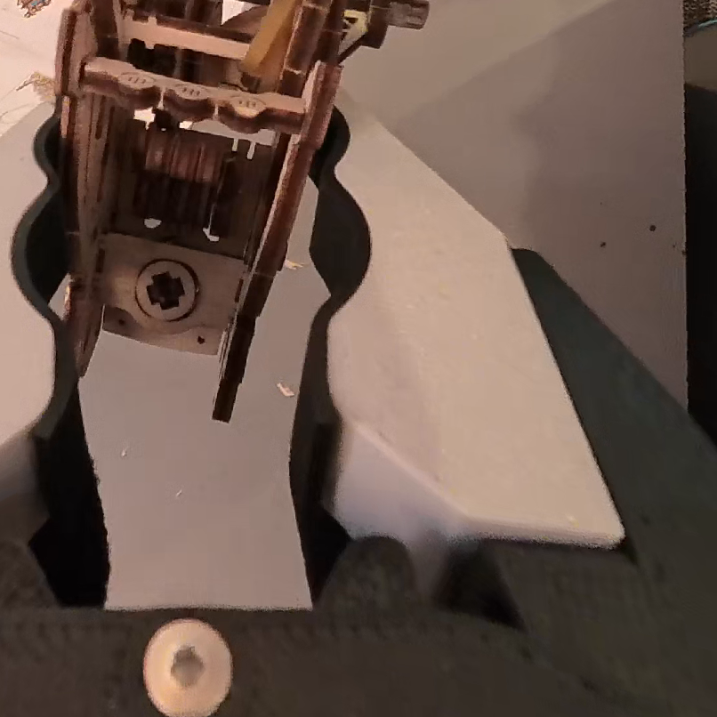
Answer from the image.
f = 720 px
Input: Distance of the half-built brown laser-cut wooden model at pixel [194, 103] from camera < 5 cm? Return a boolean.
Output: false
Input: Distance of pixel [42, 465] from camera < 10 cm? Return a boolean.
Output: true
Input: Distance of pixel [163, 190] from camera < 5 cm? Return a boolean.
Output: false
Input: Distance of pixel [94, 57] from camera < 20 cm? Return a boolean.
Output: true
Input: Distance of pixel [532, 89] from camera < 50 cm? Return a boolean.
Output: true
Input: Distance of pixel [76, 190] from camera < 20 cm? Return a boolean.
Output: true
